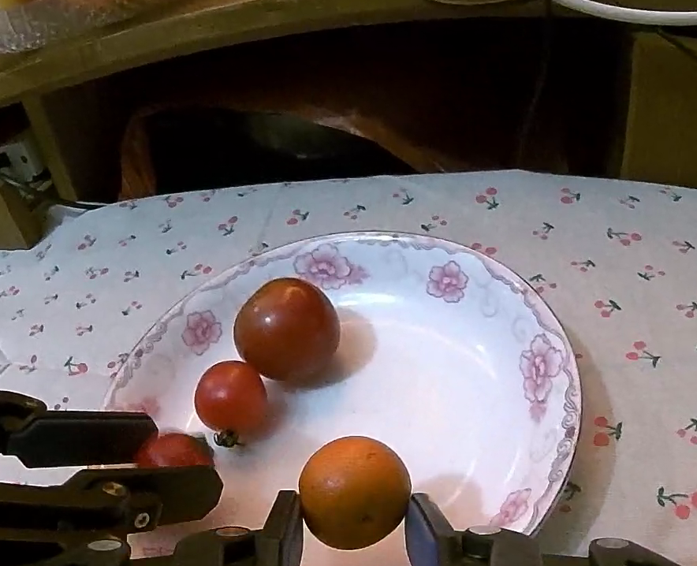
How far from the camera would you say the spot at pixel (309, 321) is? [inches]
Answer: 8.8 in
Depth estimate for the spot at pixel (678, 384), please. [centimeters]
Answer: 20.7 cm
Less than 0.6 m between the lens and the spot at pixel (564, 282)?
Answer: yes
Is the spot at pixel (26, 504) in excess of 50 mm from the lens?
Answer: yes
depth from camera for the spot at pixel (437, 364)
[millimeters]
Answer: 230 mm
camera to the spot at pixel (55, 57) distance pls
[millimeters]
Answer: 322 mm
